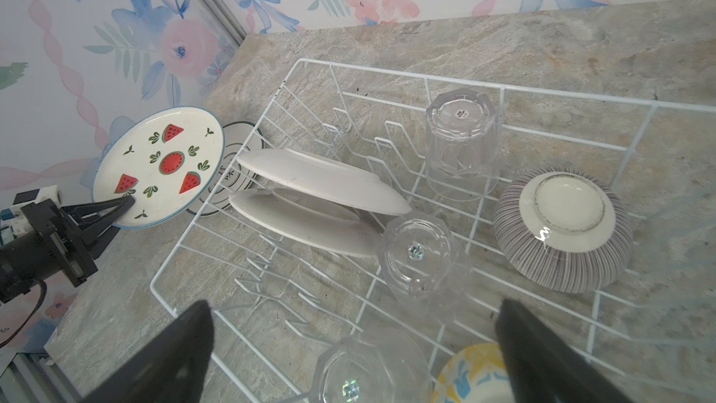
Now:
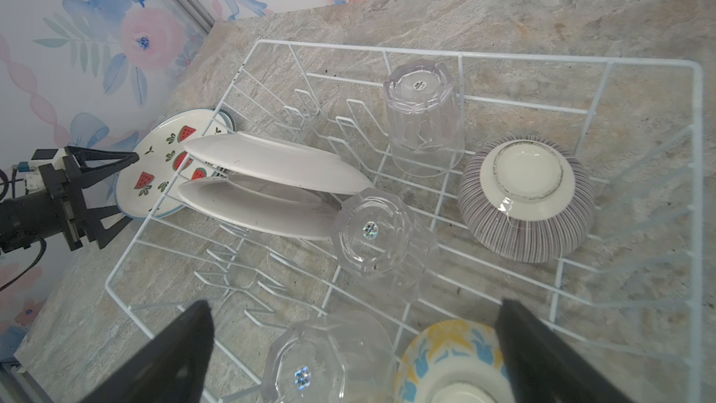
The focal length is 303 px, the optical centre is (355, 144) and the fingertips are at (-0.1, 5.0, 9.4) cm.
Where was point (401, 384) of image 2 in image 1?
out of view
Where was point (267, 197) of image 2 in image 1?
[311, 211]
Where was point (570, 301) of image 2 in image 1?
[606, 333]
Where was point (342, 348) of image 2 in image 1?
[389, 365]
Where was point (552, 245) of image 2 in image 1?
[590, 278]
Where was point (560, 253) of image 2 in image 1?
[598, 285]
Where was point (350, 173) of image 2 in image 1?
[390, 194]
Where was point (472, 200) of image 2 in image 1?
[510, 227]
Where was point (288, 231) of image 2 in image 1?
[330, 246]
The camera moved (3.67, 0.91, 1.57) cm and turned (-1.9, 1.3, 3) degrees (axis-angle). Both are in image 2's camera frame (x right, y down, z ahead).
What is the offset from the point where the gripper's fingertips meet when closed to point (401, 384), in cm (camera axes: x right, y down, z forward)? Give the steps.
Match in image 1: out of view, so can't triangulate
Depth by eye ≈ 23.5 cm
Right of the camera ≈ 3.6 cm
Down from the camera ≈ 17.5 cm
From the fingertips = (right, down, depth) - fingertips = (3.6, 17.5, 23.5) - (-0.1, 5.0, 9.4) = (3.7, 12.5, 14.1) cm
Is that point where the fingertips would close? no
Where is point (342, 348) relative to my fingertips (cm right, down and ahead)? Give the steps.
Match in image 1: (389, 365)
Lens distortion: small
With the camera's turn undone = (389, 365) rotated by (1.9, -1.3, -3) degrees = (392, 348)
Shift in x = 392 - 342 = 50 px
Pixels from centre = 392 - 355 = 37 px
Depth = (focal length * move right - pixels from centre * move ahead) / shift = (303 * 3.67 - 37 * 1.57) / 50 = (1112.01 - 58.09) / 50 = 1053.92 / 50 = 21.1 cm
Right of the camera ≈ -0.8 cm
Down from the camera ≈ 13.3 cm
From the fingertips = (right, down, depth) - fingertips = (-0.8, 13.3, 21.1) - (-0.1, 5.0, 9.4) = (-0.7, 8.3, 11.7) cm
Is that point where the fingertips would close? no
